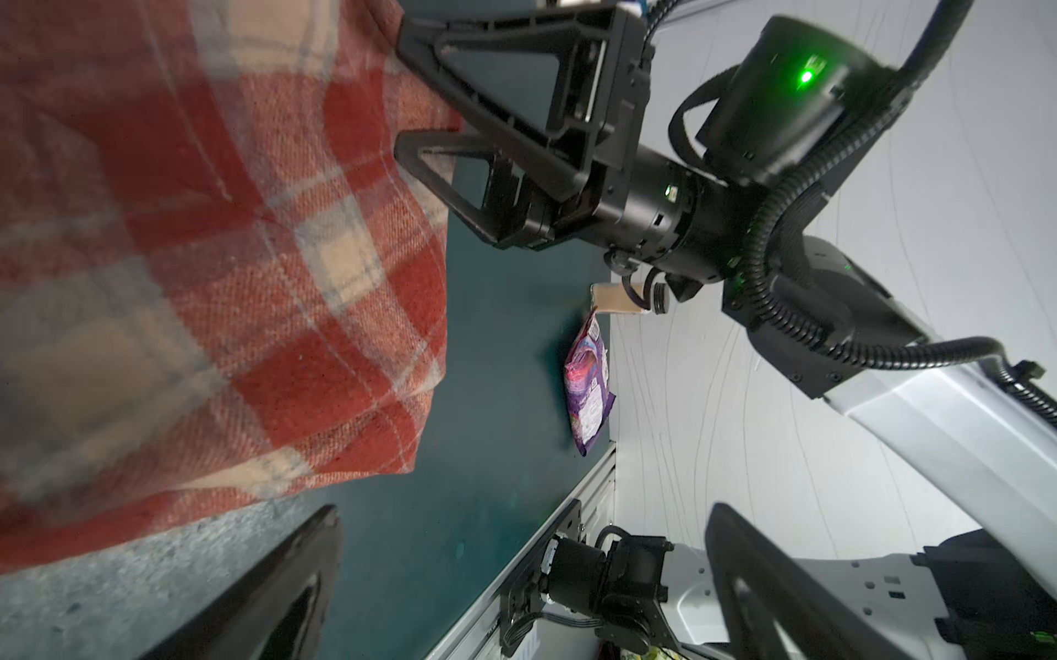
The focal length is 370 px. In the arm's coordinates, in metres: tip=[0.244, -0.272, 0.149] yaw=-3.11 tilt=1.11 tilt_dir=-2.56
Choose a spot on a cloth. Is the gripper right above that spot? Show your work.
Cloth: at (225, 331)
Spot straight below the gripper: (279, 459)
Offset right in the picture ≈ -0.022 m
Offset up in the picture ≈ 0.049 m
Picture right, in the arm's axes = (cos(yaw), sin(yaw)) = (cos(-3.11), sin(-3.11)) = (-1.000, -0.032)
Picture up, in the arm's axes = (-sin(yaw), cos(yaw)) = (0.032, -1.000)
Move = offset right * picture right + offset up * picture up = -0.022 * (-1.000, -0.032) + 0.049 * (0.032, -1.000) = (0.024, -0.048) m
New position = tip + move = (0.244, -0.272) + (0.024, -0.048) = (0.268, -0.320) m
Length of the move = sqrt(0.024^2 + (-0.048)^2) = 0.054 m
Lined up (within 0.02 m)? 0.054 >= 0.02, so no
